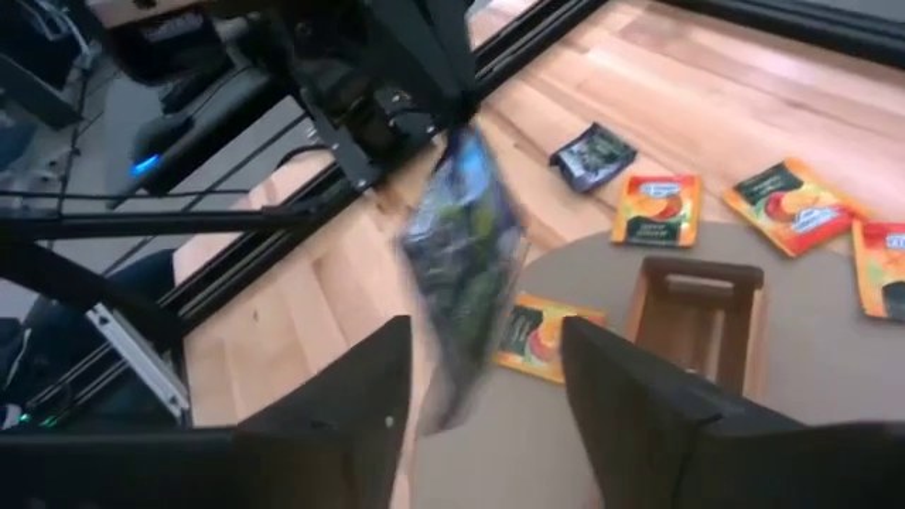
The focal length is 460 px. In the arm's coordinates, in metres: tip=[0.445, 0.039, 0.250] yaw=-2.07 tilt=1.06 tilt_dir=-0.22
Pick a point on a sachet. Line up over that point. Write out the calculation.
Sachet: pixel (460, 262)
Spot straight below the gripper: (637, 499)
Error right in the image ~ -0.005 m
Error up in the image ~ 0.019 m
Image right, in the arm's axes = (cos(yaw), sin(yaw)) = (cos(-2.07), sin(-2.07)) = (-0.479, -0.878)
Image up, in the arm's axes = (-sin(yaw), cos(yaw)) = (0.878, -0.479)
Move = error right * image right + error up * image up = -0.005 * (-0.479, -0.878) + 0.019 * (0.878, -0.479) = (0.019, -0.005) m
Goal = tip + move = (0.445, 0.039) + (0.019, -0.005) = (0.464, 0.034) m
Distance to move = sqrt(0.019**2 + (-0.005)**2) = 0.01965 m
Lined up before the move (within 0.02 m)? 0.01965 < 0.02, so yes
